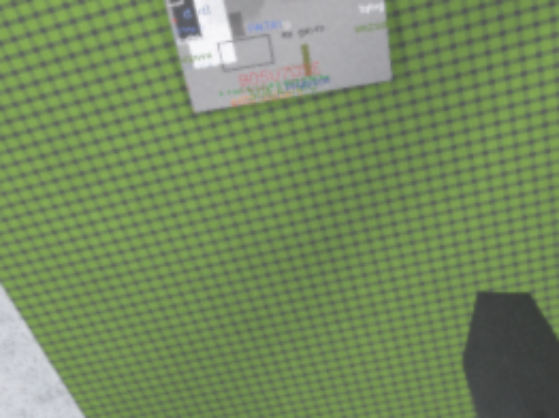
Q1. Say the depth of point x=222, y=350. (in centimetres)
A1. Around 59.1 centimetres

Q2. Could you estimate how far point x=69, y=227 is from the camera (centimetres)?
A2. Around 52.0 centimetres

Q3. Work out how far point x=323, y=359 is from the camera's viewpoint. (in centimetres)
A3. Around 59.7 centimetres

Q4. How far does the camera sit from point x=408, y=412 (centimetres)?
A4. Around 63.4 centimetres

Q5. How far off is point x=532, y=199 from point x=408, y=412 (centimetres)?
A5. Around 24.7 centimetres

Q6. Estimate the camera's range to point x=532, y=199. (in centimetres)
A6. Around 50.6 centimetres

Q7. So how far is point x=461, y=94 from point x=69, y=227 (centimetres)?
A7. Around 31.3 centimetres

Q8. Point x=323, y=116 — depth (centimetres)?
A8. Around 46.9 centimetres

